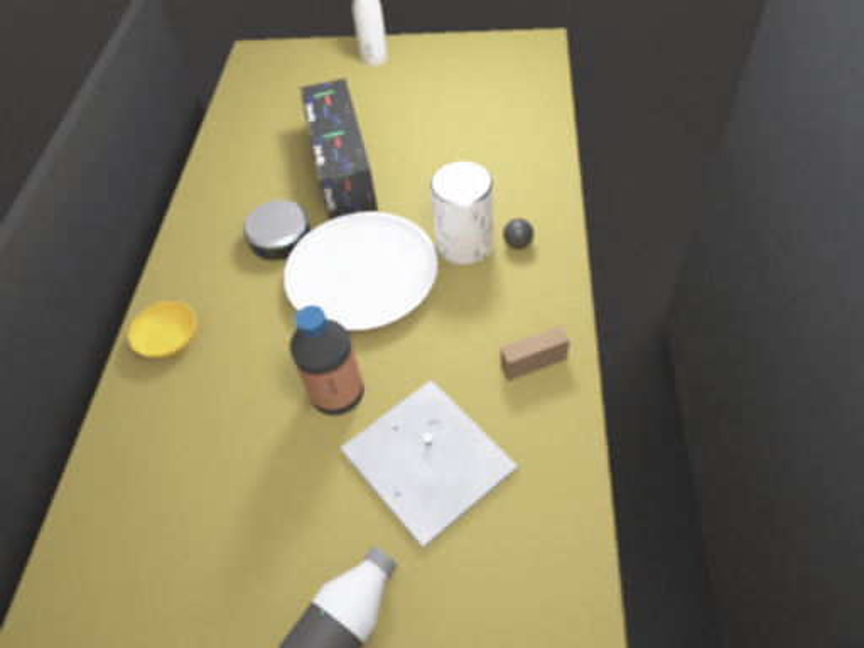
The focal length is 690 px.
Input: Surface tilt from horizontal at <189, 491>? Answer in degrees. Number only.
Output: 0
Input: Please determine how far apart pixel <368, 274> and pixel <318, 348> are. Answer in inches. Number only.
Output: 9
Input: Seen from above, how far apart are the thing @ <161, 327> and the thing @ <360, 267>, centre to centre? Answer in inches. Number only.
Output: 10
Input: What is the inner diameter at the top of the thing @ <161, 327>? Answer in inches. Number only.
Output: 3
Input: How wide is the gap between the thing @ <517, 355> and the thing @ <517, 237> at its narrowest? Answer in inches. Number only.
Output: 6
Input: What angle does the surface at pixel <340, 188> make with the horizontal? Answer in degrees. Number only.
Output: 90
